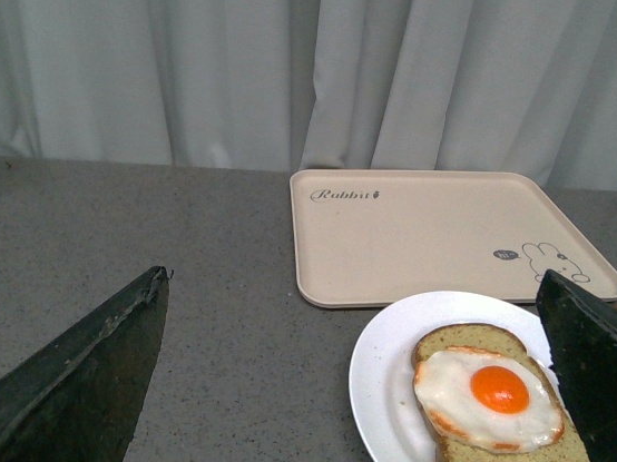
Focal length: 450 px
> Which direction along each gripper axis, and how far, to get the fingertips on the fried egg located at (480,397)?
right 11.9 centimetres, down 22.6 centimetres, forward 13.4 centimetres
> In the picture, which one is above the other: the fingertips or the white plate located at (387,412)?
the fingertips
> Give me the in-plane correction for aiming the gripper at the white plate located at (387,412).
right 5.2 centimetres, down 25.1 centimetres
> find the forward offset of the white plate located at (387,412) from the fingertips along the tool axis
13.9 centimetres
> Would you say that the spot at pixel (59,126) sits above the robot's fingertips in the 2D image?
yes
